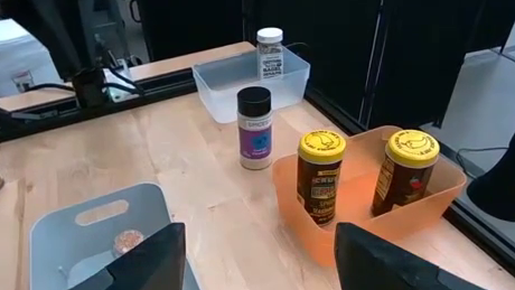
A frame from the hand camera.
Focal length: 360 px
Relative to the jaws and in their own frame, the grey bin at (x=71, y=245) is 184 mm left, 161 mm down and 253 mm forward.
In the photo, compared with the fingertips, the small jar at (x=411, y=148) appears higher.
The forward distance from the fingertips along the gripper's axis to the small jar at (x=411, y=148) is 254 mm.
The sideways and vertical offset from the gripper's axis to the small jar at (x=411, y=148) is 176 mm right and 48 mm down.
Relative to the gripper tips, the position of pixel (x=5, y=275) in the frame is lower.
